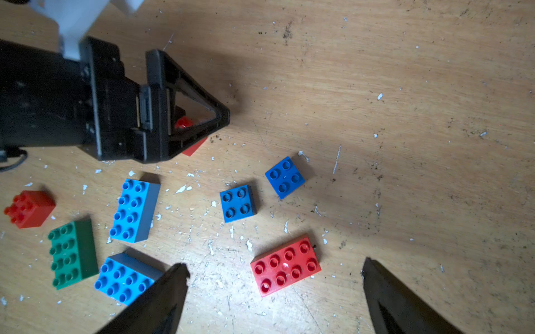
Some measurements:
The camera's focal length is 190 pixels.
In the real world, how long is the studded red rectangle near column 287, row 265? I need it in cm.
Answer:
Approx. 6.2 cm
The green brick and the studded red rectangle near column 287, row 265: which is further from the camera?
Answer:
The green brick
